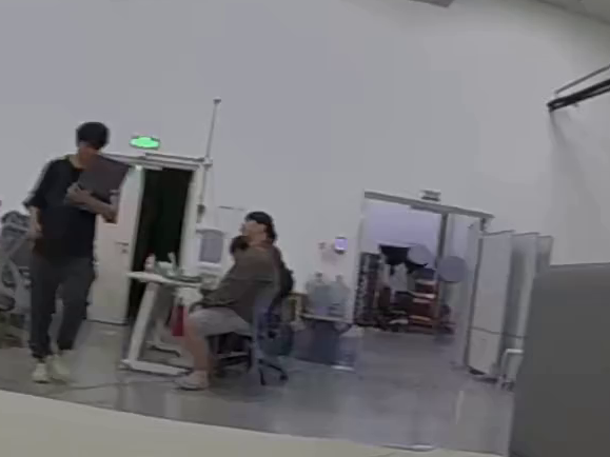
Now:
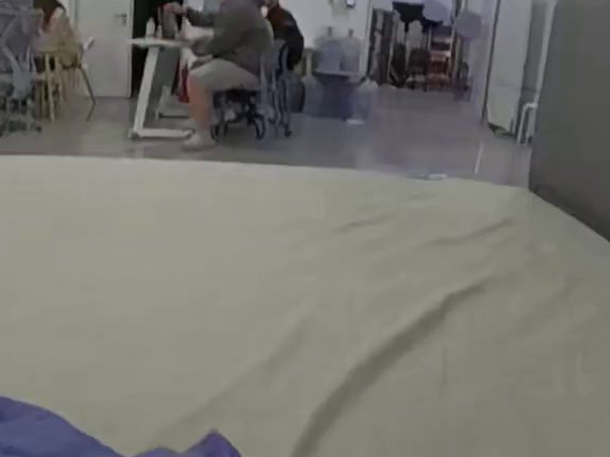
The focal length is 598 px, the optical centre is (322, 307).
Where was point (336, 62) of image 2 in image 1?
[324, 308]
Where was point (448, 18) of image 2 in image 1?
[431, 261]
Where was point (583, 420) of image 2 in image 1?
out of view
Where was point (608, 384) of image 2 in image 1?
out of view
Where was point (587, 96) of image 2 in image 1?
[562, 372]
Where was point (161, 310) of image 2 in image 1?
out of view
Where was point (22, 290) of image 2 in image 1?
out of view
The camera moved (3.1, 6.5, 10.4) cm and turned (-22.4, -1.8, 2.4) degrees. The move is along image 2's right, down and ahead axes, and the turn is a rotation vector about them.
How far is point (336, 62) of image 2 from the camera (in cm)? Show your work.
Same point in image 1: (324, 308)
Lens distortion: too large to triangulate
Estimated depth ≈ 620.2 cm
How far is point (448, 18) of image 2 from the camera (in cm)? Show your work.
Same point in image 1: (431, 261)
Lens distortion: too large to triangulate
Estimated depth ≈ 718.0 cm
